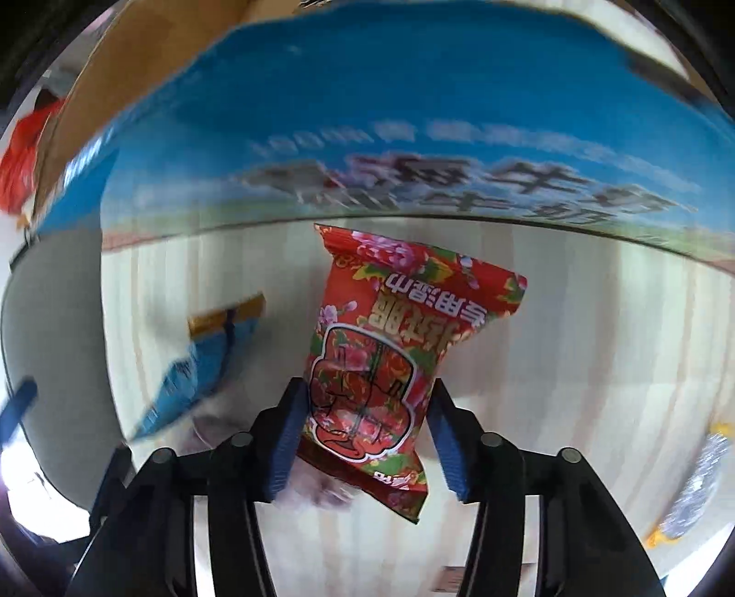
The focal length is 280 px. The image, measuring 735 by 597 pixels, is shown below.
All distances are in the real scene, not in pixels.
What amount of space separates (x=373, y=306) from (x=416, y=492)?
81 mm

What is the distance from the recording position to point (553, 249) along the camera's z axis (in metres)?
0.097

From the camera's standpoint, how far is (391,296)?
3.95 inches

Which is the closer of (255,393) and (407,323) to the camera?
(407,323)

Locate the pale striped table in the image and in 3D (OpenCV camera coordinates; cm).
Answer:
[574, 345], at (9.1, 1.4, 9.8)

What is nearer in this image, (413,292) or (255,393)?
(413,292)

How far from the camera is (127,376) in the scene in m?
0.176

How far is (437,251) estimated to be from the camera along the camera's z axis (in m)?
0.099

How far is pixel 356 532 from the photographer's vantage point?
0.135 m

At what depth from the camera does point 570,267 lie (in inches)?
3.76

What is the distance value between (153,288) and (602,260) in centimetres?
25.7

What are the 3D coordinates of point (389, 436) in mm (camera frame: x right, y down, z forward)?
(9, 47, 100)

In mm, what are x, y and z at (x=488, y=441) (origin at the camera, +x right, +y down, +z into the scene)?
(37, 39, 74)

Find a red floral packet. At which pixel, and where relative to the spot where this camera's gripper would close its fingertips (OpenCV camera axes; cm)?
[381,358], offset (0.5, -2.0, -3.0)

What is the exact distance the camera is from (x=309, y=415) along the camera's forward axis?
112 millimetres

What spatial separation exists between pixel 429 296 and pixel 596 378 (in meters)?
0.092

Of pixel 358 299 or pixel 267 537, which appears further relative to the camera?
pixel 267 537

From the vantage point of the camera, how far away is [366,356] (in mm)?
101

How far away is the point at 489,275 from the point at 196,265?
148 mm
